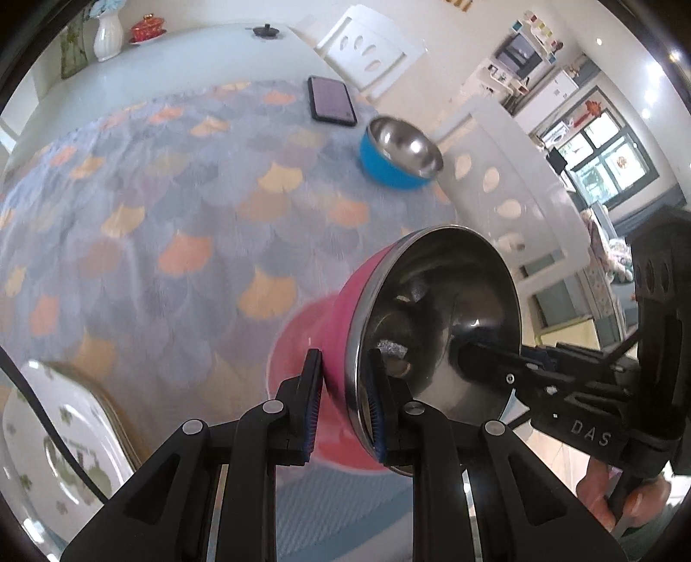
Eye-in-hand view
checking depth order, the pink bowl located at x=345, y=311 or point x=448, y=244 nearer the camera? the pink bowl located at x=345, y=311
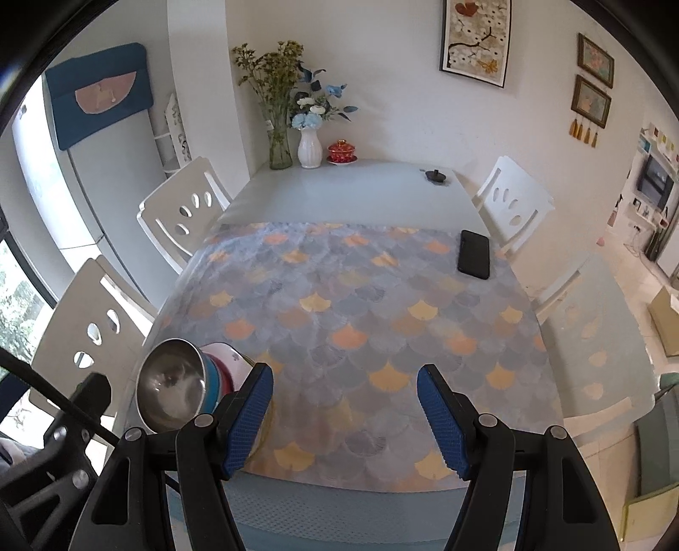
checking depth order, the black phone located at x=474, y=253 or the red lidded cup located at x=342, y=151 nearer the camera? the black phone
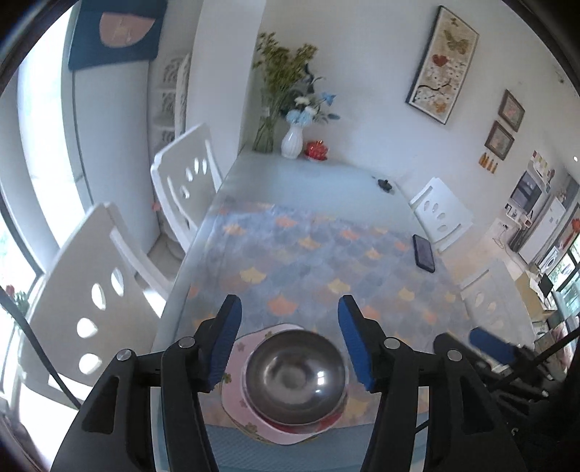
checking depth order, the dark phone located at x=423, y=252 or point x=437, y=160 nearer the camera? the dark phone located at x=423, y=252
